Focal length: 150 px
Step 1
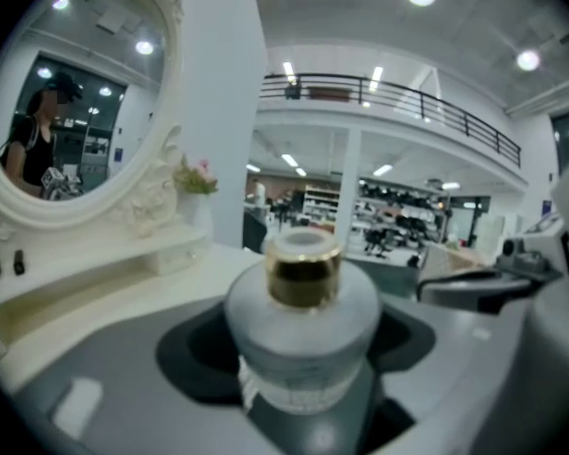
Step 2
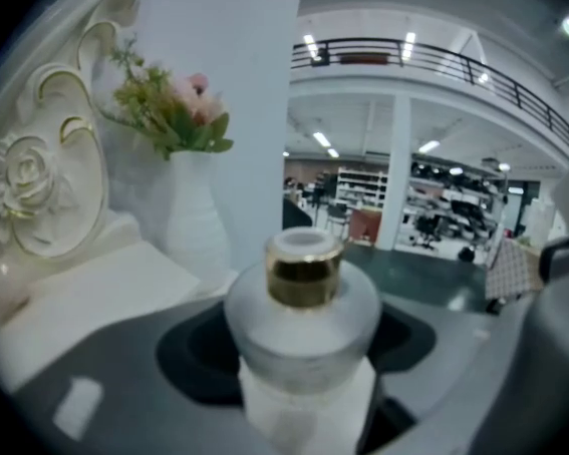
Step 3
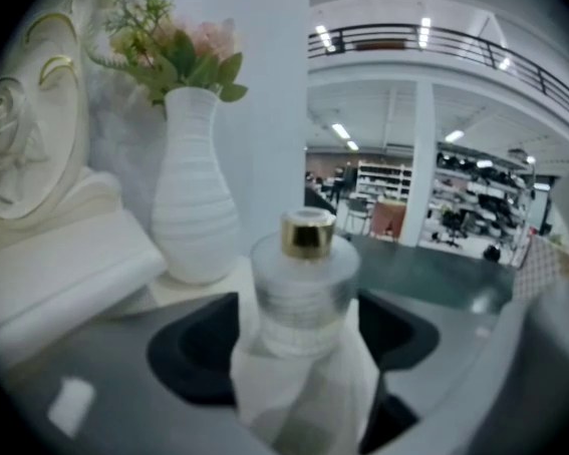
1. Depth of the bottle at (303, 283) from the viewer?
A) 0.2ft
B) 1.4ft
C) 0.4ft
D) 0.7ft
A) 0.2ft
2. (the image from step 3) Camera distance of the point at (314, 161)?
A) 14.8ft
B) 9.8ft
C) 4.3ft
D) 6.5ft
A) 14.8ft
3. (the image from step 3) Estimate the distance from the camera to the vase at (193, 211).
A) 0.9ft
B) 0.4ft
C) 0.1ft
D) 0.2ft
B) 0.4ft
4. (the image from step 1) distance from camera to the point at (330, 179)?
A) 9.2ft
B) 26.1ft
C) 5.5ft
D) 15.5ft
D) 15.5ft
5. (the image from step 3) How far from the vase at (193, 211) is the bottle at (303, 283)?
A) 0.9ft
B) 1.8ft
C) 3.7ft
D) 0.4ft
D) 0.4ft
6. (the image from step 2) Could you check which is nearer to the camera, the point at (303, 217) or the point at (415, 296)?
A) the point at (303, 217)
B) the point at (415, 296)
A) the point at (303, 217)
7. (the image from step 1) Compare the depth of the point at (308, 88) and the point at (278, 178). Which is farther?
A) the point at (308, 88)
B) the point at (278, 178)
B) the point at (278, 178)
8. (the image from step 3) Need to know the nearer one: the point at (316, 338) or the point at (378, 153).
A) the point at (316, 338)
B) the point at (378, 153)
A) the point at (316, 338)
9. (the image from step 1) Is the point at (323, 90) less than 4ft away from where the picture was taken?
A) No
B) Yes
A) No
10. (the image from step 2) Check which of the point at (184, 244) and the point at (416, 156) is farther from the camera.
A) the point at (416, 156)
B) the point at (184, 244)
A) the point at (416, 156)
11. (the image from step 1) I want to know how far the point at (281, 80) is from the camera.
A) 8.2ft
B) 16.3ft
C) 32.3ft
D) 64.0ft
A) 8.2ft
